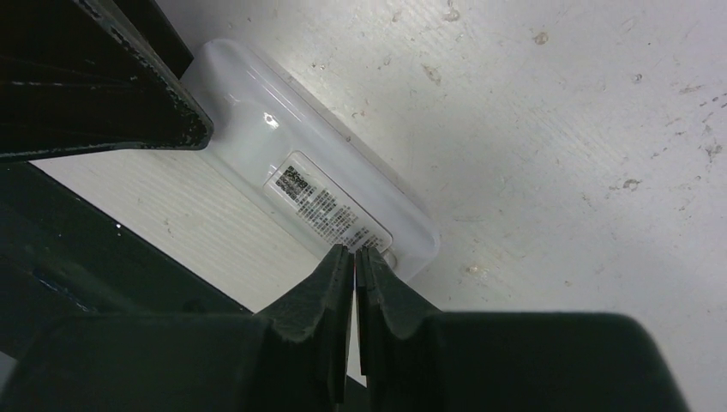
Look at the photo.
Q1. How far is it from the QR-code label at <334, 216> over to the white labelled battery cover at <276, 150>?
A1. 3.6 centimeters

